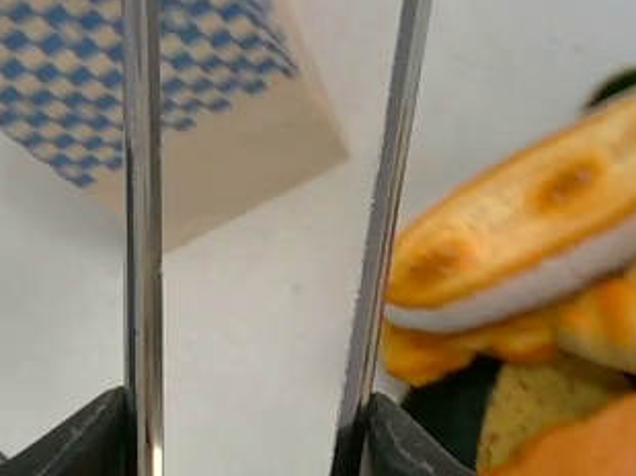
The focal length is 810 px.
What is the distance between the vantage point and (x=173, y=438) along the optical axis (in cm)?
51.3

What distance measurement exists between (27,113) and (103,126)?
42 mm

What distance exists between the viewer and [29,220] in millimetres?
633

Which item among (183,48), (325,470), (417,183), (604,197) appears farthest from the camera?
(417,183)

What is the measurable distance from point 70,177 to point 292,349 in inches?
6.75

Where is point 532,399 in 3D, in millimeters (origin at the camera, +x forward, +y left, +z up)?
(419, -112, -85)

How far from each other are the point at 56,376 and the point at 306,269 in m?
0.201

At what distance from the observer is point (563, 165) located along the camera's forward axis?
0.389 metres

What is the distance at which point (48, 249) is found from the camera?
614mm

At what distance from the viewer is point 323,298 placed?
1.692 ft

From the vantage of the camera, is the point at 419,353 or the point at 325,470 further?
the point at 325,470

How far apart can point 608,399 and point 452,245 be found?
4.47 inches

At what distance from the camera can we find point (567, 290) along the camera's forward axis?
386mm

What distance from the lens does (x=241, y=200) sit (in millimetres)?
548

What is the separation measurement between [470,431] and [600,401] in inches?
2.73

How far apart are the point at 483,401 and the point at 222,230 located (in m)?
0.223

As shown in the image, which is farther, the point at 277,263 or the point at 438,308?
the point at 277,263

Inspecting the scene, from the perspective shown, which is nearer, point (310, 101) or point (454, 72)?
point (310, 101)

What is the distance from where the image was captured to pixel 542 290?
382 millimetres

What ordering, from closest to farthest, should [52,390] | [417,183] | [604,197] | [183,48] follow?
[604,197], [183,48], [417,183], [52,390]

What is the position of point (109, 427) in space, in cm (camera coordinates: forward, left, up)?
(12.2, 3.3, -3.0)

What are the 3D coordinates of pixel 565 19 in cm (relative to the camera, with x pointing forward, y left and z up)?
(53.8, -15.7, 13.8)

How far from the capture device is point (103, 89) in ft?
1.390
